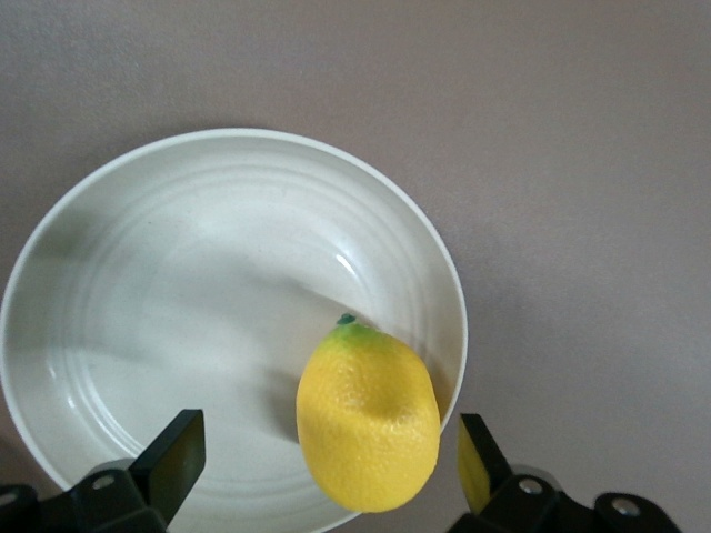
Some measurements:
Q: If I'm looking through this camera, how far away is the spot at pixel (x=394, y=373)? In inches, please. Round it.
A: 7 inches
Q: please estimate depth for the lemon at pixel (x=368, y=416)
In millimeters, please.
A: 164 millimeters
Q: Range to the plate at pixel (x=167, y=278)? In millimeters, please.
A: 188 millimeters
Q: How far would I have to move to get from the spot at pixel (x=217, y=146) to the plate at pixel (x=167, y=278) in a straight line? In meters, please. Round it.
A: 0.06 meters
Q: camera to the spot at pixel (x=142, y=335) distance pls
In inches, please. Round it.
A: 8 inches
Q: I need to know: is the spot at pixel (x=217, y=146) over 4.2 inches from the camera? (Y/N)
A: Y
